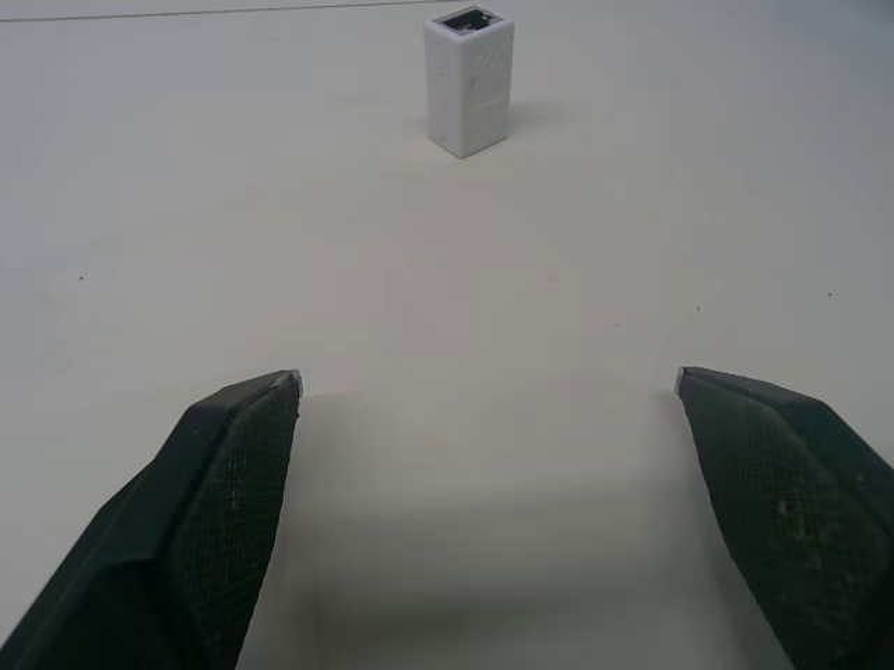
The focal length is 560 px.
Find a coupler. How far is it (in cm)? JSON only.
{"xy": [471, 81], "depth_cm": 17.1}
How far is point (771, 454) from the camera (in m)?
0.073
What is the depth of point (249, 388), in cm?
9.1
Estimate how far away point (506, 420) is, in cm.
11.6
